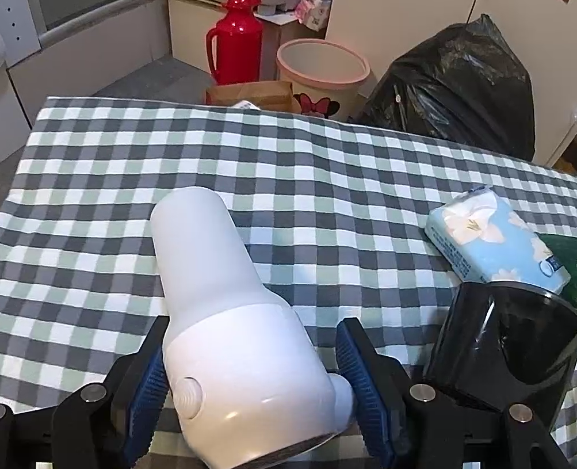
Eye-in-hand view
Prompt: What is the distance between the black container at [506, 347] and the tissue pack at [495, 244], measured point to point?
Response: 5.8cm

Prompt: Which is the far one, the black container at [506, 347] or the tissue pack at [495, 244]?
Response: The tissue pack

Prompt: Please report the distance between the lens and the checked cloth at [86, 209].
Response: 15.8cm

Prompt: how much farther is point [179, 87] compared to point [516, 331]
Response: 93.6cm

Prompt: I'd like the distance from the camera to point [253, 191].
Response: 17.6cm

Prompt: 43cm: is point [522, 63] farther than that from the camera?
Response: Yep

